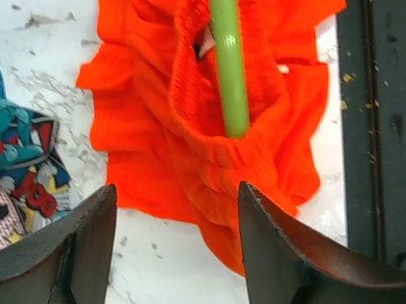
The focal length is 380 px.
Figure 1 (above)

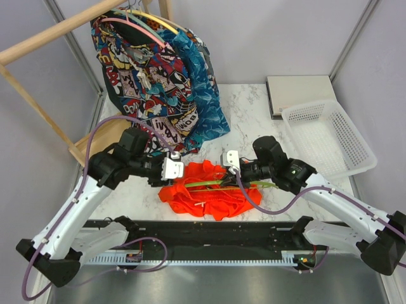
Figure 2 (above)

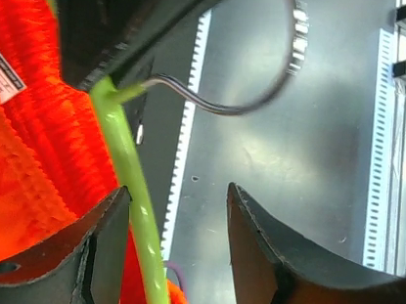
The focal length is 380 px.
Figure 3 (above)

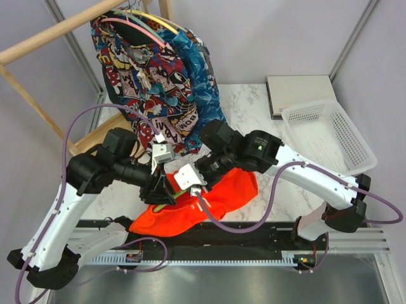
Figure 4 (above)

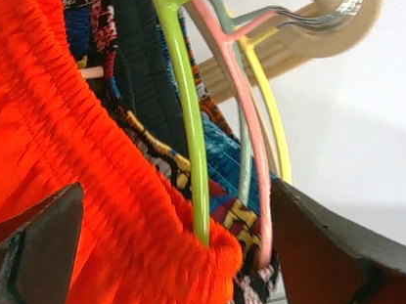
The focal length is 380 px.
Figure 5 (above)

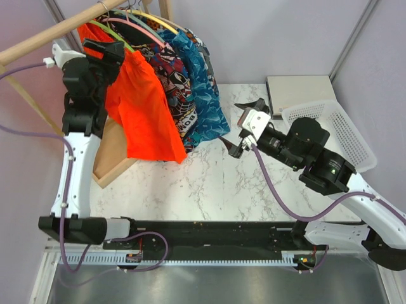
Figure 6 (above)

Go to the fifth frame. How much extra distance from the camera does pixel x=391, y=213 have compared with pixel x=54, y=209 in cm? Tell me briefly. Depth difference is 67.3 centimeters.
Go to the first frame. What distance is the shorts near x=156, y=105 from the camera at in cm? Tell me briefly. Its depth is about 32.1 centimeters.
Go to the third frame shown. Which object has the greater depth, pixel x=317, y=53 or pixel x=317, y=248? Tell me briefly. Pixel x=317, y=53 is more distant.
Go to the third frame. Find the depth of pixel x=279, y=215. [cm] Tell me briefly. That's 54.6 centimeters.
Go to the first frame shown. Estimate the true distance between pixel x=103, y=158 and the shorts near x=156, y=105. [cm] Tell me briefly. That's roughly 11.2 centimeters.
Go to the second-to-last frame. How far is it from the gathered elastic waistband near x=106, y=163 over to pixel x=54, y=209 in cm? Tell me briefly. approx 6.8 centimeters
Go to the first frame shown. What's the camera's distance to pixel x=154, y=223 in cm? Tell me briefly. Approximately 38.9 centimeters.
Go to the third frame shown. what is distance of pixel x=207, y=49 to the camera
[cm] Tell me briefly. About 51.1 centimeters.
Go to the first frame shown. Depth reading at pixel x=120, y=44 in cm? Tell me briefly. 37.0 centimeters.
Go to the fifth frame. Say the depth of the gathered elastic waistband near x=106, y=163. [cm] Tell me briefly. Looks like 18.2 centimeters.
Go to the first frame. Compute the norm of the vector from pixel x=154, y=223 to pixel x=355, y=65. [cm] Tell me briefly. Close to 24.2 centimeters.
